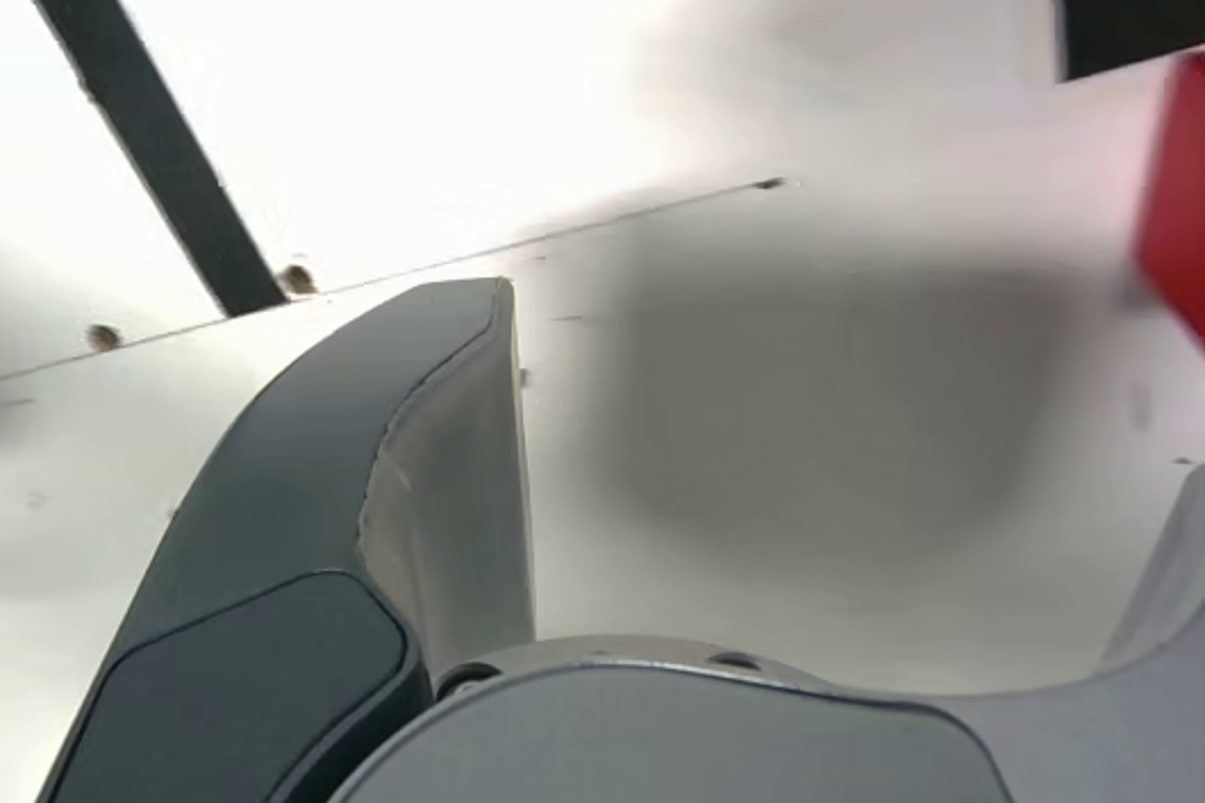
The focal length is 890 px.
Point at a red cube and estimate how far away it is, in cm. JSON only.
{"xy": [1197, 233], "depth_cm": 15.3}
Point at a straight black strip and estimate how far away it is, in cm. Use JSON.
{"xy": [126, 76], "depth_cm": 19.6}
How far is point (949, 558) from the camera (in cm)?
22.2
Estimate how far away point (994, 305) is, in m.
0.183
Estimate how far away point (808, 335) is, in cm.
19.6
